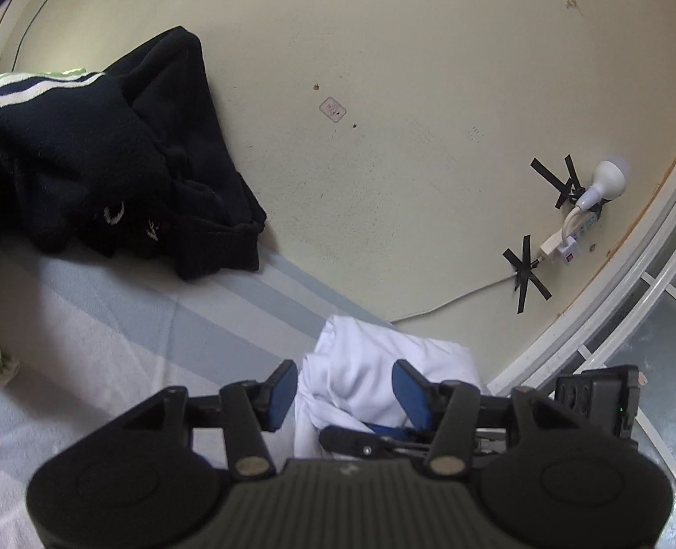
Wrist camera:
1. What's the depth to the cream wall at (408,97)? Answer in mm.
416 mm
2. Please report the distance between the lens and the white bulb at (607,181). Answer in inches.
17.5 in
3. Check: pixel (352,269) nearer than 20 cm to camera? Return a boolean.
false
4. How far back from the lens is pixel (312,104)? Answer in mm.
406 mm
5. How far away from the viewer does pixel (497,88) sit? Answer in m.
0.418 m
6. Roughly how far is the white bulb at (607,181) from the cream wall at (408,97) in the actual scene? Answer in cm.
39.9 cm
